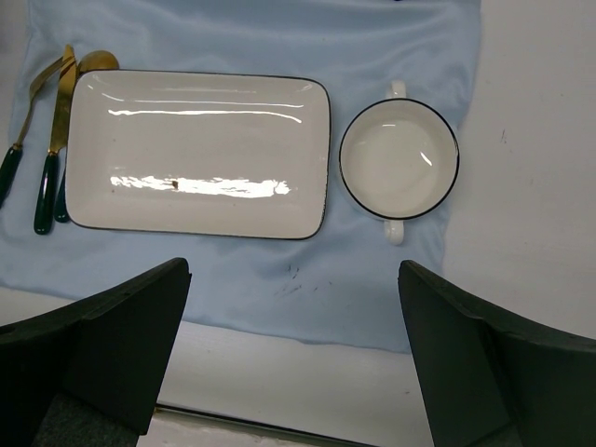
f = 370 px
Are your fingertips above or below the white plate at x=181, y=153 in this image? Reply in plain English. The fingertips appear below the white plate at x=181, y=153 in the image.
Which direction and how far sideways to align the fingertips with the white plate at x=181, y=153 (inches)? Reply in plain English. 4.7 inches left to line up with the white plate at x=181, y=153.
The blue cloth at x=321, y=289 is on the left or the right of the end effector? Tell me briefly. Looks like right.
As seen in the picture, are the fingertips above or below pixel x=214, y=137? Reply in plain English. In the picture, the fingertips are below pixel x=214, y=137.
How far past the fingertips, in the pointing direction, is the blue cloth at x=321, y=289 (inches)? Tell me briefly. Roughly 4.1 inches.
